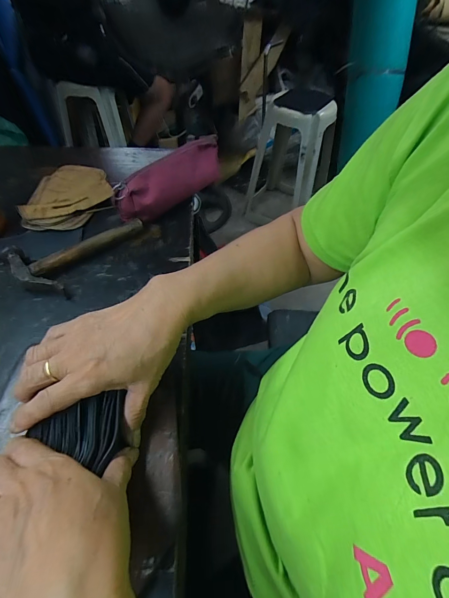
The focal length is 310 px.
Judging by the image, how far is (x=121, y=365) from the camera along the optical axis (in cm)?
25.1

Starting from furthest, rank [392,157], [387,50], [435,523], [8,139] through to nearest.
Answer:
[8,139]
[387,50]
[392,157]
[435,523]

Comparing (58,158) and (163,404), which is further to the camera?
(58,158)

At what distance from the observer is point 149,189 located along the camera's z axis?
0.483 metres

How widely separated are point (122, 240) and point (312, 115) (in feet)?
3.440

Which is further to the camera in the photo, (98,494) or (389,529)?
(98,494)

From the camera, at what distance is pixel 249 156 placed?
180.7cm

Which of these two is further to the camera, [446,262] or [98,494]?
[98,494]

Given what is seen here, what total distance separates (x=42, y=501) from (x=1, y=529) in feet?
0.080

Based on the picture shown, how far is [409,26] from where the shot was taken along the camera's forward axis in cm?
125.7

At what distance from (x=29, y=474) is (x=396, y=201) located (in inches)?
11.82

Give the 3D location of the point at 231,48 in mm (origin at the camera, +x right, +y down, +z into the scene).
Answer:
(34, -1165, 1452)

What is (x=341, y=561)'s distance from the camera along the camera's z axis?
184 millimetres

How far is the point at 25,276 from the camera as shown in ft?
1.331

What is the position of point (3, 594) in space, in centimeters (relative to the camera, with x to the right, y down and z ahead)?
(-10.9, 14.6, 15.5)

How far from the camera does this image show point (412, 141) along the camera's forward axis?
193 millimetres

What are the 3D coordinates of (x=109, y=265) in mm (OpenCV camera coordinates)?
(-166, -48, 450)

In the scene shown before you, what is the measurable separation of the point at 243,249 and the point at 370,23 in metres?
1.448

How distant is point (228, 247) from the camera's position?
337 millimetres

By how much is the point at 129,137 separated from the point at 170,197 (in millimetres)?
1663

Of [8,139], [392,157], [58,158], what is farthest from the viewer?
[8,139]

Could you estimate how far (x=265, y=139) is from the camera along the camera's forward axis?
134.4 cm

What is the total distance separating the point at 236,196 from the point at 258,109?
0.460m
